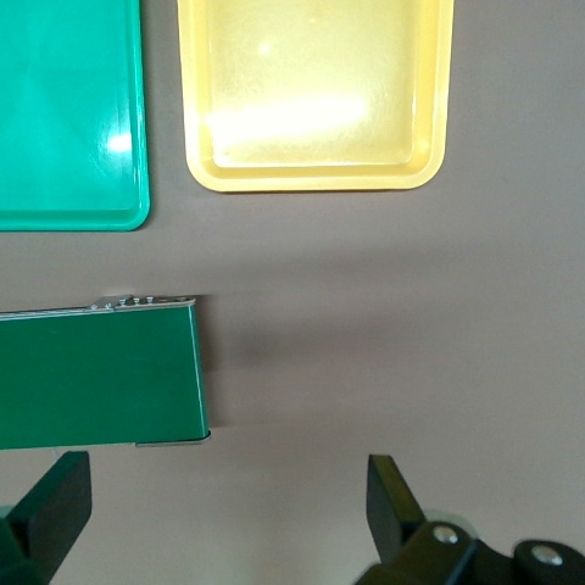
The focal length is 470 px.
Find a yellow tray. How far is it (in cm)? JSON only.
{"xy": [312, 94], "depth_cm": 49.5}
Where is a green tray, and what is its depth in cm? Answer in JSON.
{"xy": [22, 90], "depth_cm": 50.3}
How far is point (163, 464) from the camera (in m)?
0.602
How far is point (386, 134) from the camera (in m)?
0.502
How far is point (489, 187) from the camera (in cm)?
51.3
